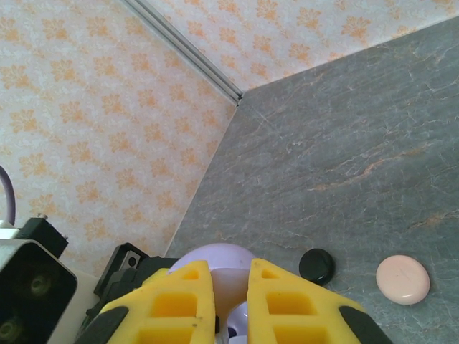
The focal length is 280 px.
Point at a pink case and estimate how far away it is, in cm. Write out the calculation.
Position in the image: (404, 279)
Endpoints: (386, 297), (420, 263)
Span in the image = sqrt((420 - 386)^2 + (297 - 263)^2) = 48 px
Actual span ≈ 4.9 cm
Distance = focal length * actual span / span in the image = 280 * 4.9 / 48 = 28.6 cm
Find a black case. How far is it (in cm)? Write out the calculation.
Position in the image: (316, 264)
Endpoints: (300, 258), (334, 272)
Span in the image = sqrt((334 - 300)^2 + (272 - 258)^2) = 37 px
Actual span ≈ 4.7 cm
Distance = focal length * actual span / span in the image = 280 * 4.7 / 37 = 35.6 cm
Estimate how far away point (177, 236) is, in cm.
69.8
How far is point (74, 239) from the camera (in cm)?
65.1
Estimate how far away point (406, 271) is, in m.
0.287
